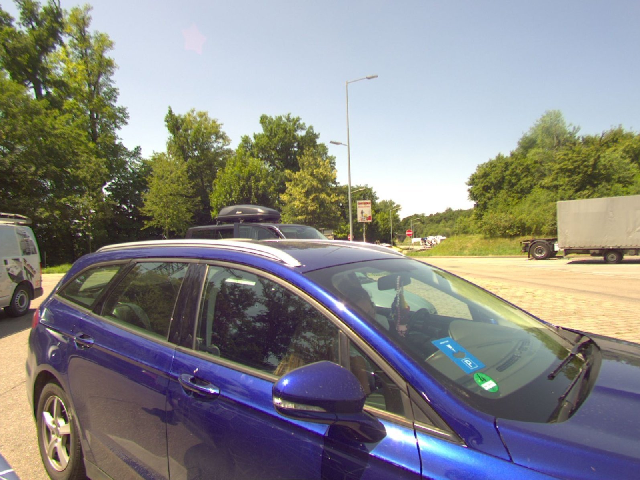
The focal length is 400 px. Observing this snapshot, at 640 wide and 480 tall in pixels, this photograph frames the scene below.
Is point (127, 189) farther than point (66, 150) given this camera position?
Yes

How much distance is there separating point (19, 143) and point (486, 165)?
1921 inches

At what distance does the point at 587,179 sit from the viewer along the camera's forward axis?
121ft

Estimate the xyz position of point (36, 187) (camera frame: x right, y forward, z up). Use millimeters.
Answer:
(-19002, 25346, 3454)

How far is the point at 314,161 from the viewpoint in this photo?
24.8 meters

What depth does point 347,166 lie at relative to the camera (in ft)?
89.7

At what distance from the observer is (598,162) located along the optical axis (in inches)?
1470

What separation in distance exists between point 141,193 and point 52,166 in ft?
41.8

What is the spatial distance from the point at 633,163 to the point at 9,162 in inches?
2194

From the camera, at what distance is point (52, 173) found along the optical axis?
2440 cm

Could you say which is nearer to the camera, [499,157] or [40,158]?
[40,158]

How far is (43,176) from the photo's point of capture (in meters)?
23.7

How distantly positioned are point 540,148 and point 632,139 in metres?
7.58

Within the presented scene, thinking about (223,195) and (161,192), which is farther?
(223,195)

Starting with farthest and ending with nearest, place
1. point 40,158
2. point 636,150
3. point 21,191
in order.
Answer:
1. point 636,150
2. point 21,191
3. point 40,158

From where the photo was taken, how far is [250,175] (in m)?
35.0

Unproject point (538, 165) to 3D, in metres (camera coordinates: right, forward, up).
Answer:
(25.22, 48.46, 8.43)

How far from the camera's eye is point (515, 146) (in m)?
61.3

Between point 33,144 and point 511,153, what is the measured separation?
50143 millimetres

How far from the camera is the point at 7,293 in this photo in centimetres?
748

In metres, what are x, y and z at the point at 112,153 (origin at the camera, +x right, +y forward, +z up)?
(-19.10, 35.31, 7.75)

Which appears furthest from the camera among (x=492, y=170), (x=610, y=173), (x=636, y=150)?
(x=492, y=170)

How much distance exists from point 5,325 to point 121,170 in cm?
3602
